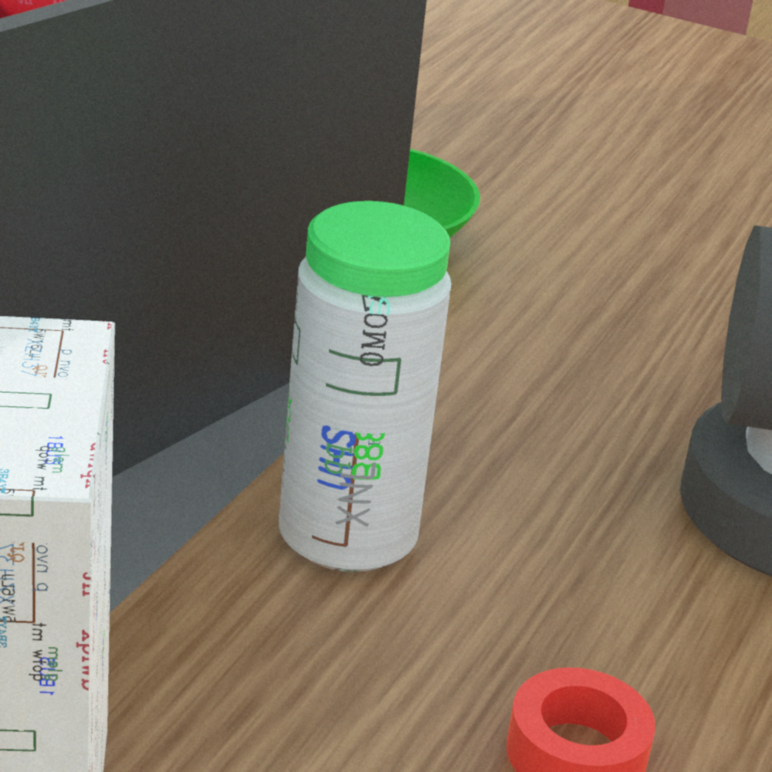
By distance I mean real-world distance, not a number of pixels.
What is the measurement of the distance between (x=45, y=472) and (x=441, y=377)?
417mm

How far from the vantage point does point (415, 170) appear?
103.9 centimetres

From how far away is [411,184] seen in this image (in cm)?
103.8

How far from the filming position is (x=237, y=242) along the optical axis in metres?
0.790

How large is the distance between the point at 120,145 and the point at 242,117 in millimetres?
71

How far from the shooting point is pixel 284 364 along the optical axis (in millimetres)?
858

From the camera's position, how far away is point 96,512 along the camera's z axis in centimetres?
50.7

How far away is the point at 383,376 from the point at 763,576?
20.3 centimetres

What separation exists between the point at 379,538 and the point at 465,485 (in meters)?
0.087

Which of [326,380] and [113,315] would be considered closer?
[326,380]

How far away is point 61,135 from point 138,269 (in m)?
0.084

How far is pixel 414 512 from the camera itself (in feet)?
2.428

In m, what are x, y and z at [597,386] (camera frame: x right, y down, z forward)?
(0.106, 0.000, 0.893)

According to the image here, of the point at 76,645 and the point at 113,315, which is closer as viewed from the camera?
the point at 76,645

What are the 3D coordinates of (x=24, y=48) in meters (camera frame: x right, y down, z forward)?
(-0.130, -0.122, 0.643)

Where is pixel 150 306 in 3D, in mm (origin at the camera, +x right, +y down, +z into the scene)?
(-100, -34, 760)

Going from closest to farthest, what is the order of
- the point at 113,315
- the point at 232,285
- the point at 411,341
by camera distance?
the point at 411,341, the point at 113,315, the point at 232,285

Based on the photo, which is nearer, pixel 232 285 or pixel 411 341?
pixel 411 341

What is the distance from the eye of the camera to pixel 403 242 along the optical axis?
2.240ft

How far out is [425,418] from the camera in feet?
2.346

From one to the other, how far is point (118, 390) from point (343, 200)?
0.496 ft

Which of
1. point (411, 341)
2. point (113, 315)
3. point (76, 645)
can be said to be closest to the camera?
point (76, 645)

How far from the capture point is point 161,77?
707mm
